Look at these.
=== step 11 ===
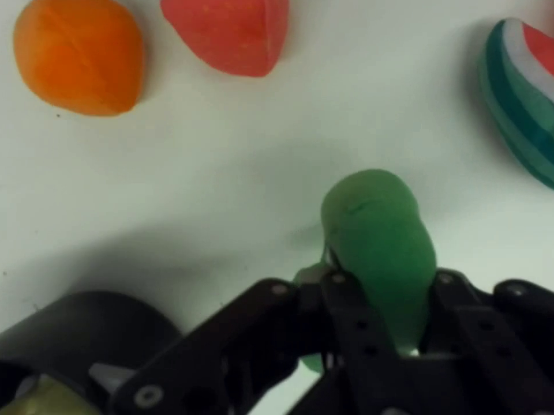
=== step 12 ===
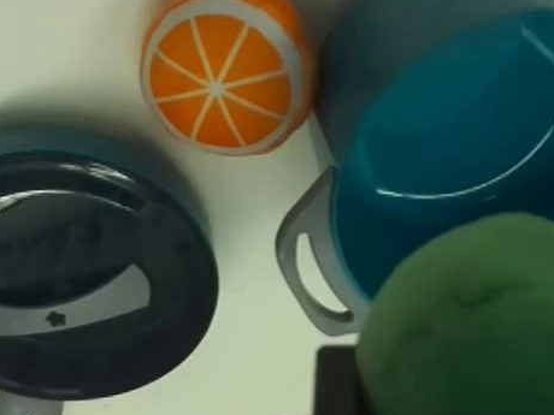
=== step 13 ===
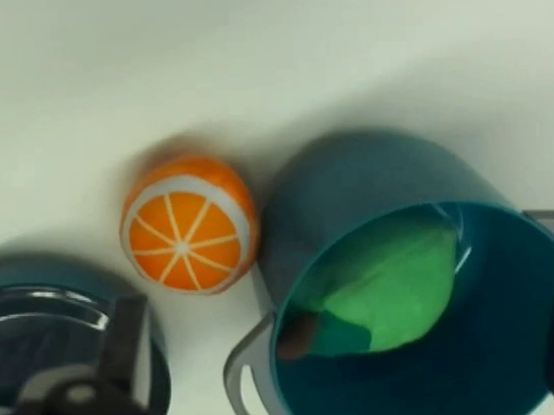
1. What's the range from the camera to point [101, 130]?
0.302 metres
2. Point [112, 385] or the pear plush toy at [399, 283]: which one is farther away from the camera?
the pear plush toy at [399, 283]
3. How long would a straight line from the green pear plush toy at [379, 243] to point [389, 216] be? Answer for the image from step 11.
0.011 metres
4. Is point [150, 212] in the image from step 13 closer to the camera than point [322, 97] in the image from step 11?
no
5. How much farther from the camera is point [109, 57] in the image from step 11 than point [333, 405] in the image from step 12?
0.047 metres
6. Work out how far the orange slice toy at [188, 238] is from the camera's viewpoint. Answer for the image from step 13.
0.275 metres
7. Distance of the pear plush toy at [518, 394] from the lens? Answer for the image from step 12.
0.137 metres
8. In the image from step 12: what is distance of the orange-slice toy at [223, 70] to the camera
0.267 metres
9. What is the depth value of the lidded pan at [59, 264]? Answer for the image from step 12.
0.310 metres
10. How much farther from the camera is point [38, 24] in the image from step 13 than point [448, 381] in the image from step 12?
0.140 metres
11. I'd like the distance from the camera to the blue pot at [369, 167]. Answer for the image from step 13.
0.285 metres
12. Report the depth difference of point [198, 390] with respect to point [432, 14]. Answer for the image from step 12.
0.140 metres
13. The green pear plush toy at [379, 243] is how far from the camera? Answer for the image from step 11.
0.133 metres
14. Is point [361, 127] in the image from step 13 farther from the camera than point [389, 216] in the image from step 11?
yes
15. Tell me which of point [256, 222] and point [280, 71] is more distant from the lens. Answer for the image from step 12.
point [256, 222]
